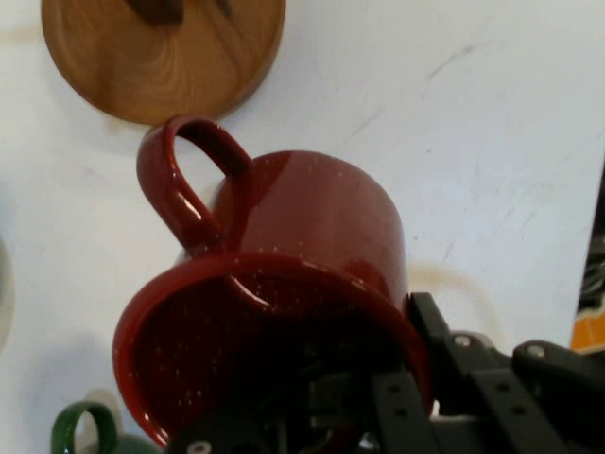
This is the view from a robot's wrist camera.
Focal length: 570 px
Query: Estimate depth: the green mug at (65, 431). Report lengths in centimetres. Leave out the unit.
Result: 30.4
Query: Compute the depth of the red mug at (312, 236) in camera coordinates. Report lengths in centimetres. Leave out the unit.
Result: 14.0
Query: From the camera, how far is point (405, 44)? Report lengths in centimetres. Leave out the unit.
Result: 34.1
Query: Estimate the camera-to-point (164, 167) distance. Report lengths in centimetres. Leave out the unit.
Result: 13.7
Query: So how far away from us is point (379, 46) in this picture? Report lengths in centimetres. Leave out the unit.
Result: 34.3
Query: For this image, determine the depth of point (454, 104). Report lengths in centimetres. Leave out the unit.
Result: 33.6
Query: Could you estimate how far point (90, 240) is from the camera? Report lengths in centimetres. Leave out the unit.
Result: 36.3
